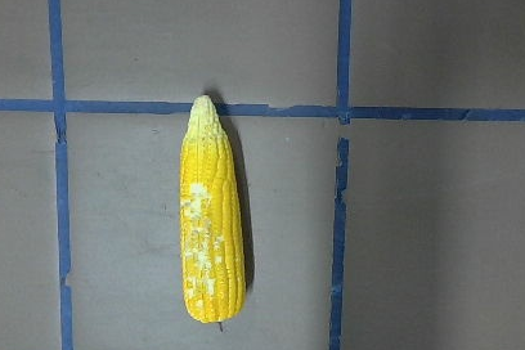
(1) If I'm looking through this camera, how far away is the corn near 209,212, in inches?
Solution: From the lens, the corn near 209,212 is about 18.6 in away.
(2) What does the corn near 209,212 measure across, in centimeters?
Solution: To grasp the corn near 209,212, the gripper must open about 4.6 cm.
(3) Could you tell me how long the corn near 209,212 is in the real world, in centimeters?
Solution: The real-world length of the corn near 209,212 comes to approximately 18.2 cm.
